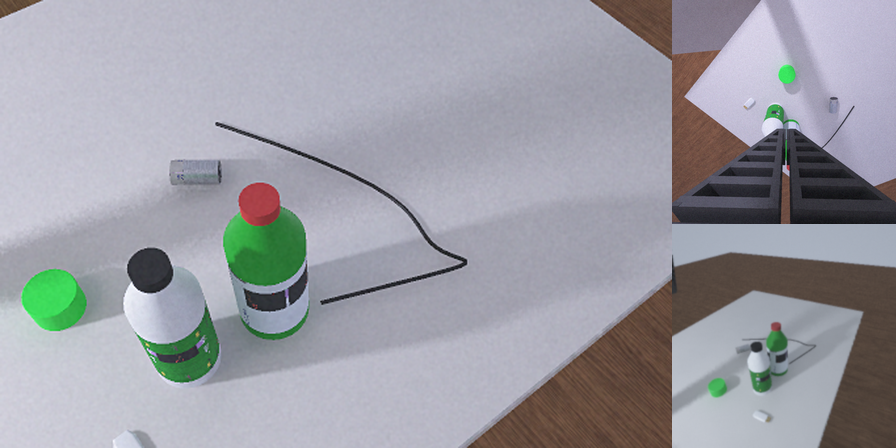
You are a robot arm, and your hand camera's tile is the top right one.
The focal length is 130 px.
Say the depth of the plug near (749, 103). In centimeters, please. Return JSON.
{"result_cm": 43.6}
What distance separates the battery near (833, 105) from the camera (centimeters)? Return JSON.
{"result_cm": 41.1}
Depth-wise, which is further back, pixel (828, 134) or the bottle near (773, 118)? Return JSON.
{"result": "pixel (828, 134)"}
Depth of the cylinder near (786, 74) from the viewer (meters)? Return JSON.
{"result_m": 0.362}
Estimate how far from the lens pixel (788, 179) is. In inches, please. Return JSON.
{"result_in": 66.1}
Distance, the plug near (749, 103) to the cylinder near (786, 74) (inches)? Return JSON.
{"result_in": 6.6}
